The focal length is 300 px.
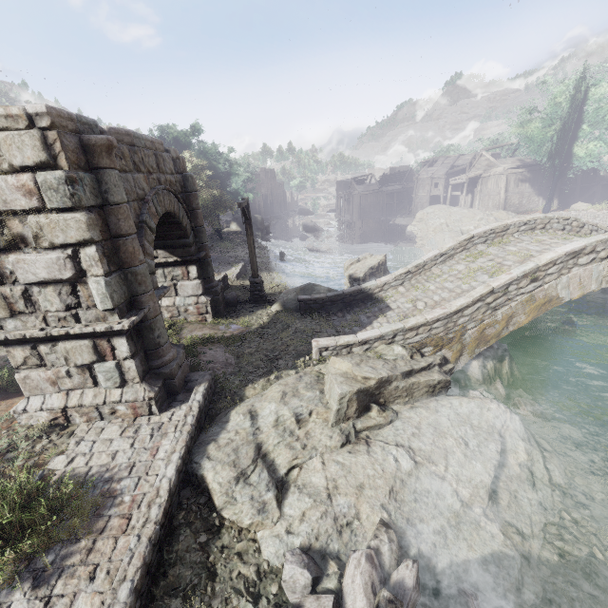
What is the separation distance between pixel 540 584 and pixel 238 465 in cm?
568

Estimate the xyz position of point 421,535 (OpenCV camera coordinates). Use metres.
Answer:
(2.11, 4.16, 5.47)

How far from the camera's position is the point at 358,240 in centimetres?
4450

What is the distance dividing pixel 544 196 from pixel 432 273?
37758mm

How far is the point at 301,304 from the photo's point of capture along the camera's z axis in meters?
12.5

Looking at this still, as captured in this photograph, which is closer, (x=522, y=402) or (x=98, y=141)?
(x=98, y=141)

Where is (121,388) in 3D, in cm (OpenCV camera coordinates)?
(-406, 187, 675)

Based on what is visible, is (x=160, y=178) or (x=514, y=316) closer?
(x=160, y=178)

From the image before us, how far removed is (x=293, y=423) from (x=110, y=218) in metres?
5.77

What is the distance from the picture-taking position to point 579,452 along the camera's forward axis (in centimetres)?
793

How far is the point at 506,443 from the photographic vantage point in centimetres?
743

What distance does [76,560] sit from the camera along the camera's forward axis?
4297 millimetres

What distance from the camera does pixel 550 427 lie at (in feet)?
28.5

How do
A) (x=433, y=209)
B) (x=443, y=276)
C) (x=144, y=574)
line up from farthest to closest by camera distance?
(x=433, y=209) > (x=443, y=276) > (x=144, y=574)

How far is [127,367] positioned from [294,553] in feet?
15.9

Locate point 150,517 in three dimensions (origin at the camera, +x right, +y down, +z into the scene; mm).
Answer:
(-2362, 3283, 4680)

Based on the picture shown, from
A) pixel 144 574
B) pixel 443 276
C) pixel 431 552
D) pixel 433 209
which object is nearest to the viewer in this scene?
pixel 144 574

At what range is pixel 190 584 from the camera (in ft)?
14.2

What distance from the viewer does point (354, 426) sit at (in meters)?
7.22

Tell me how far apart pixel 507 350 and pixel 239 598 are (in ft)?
36.5

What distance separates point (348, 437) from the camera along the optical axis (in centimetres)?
694

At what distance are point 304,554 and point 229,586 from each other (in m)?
1.17

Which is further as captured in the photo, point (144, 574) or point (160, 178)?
point (160, 178)
